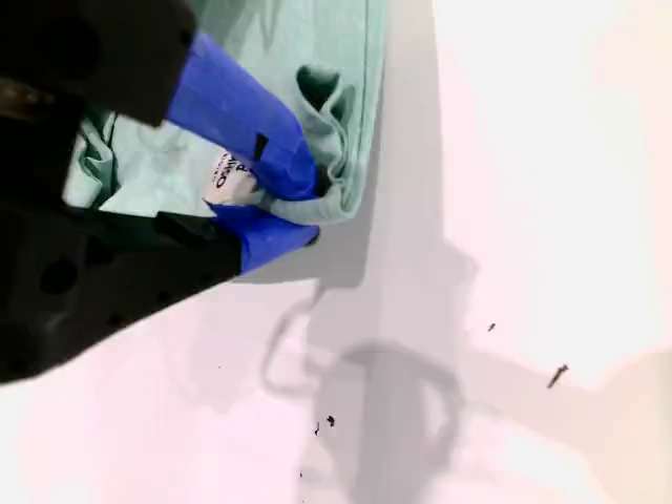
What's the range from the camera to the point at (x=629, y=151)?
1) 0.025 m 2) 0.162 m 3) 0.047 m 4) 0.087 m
4
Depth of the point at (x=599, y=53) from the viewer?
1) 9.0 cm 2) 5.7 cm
1
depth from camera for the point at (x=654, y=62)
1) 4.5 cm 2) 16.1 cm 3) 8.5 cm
3
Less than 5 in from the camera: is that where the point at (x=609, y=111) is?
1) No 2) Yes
2
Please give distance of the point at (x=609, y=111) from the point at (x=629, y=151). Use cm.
1.0 cm
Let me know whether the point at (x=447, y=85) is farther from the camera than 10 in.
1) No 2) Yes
1
